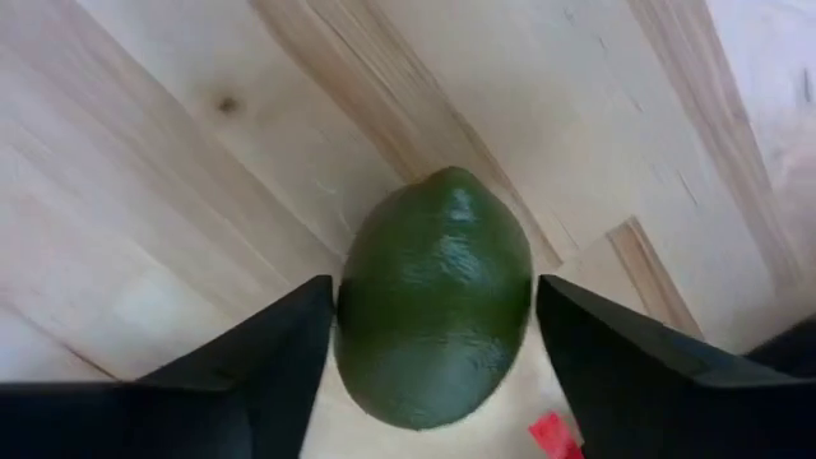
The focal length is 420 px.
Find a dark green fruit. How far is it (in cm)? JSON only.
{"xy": [437, 274], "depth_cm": 9.7}
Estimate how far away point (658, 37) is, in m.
0.119
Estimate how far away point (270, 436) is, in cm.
6.8
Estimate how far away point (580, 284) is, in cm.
15.3
